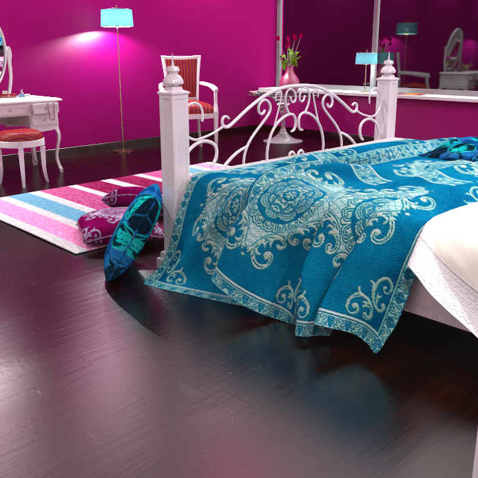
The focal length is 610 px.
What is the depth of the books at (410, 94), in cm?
613.9
